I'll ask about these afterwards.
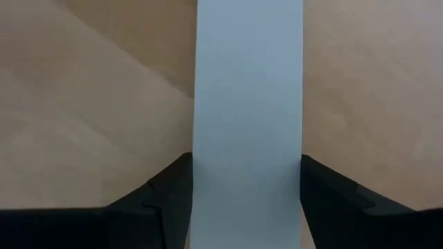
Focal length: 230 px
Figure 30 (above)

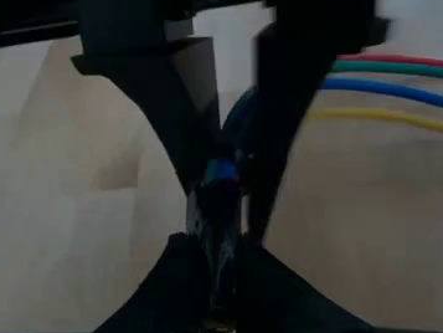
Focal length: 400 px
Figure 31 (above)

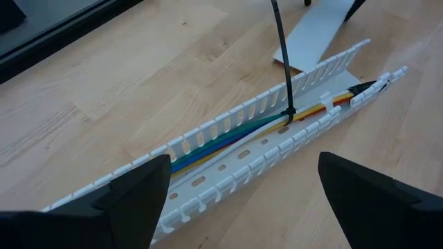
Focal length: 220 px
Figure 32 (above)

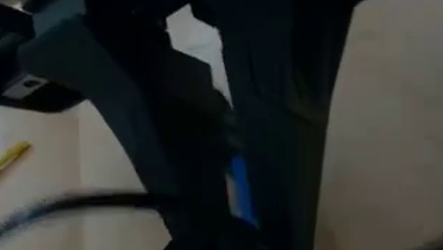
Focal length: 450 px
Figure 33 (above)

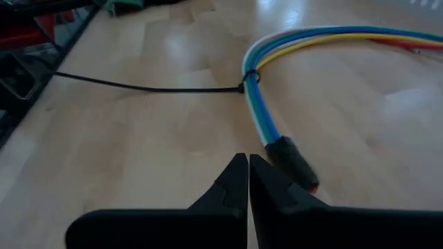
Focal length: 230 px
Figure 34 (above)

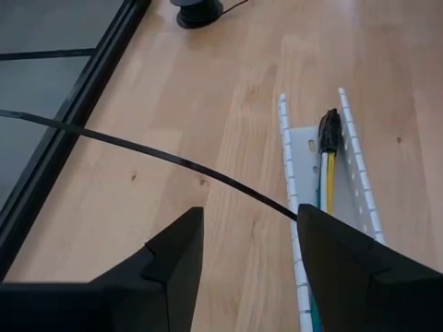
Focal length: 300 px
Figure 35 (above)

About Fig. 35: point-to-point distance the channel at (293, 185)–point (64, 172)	24.4 centimetres.
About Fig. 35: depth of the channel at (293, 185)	20.3 centimetres.
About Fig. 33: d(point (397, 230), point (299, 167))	5.8 centimetres.
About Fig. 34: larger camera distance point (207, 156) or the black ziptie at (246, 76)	The black ziptie at (246, 76).
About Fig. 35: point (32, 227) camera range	28.6 centimetres.
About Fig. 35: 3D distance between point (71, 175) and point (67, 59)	176.9 centimetres.
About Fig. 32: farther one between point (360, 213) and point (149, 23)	Point (149, 23).
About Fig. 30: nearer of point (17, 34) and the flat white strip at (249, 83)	The flat white strip at (249, 83).
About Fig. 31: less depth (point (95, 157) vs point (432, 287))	Point (432, 287).
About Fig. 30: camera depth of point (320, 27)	13.9 centimetres.
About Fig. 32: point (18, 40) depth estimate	27.7 centimetres.
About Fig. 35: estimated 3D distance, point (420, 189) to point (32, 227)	34.4 centimetres.
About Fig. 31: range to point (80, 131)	23.7 centimetres.
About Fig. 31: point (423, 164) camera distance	20.3 centimetres.
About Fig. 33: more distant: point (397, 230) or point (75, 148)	Point (75, 148).
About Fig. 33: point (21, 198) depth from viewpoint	20.6 centimetres.
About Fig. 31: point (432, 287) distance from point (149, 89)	12.7 centimetres.
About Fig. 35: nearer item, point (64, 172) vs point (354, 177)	Point (354, 177).
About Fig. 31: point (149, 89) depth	11.8 centimetres.
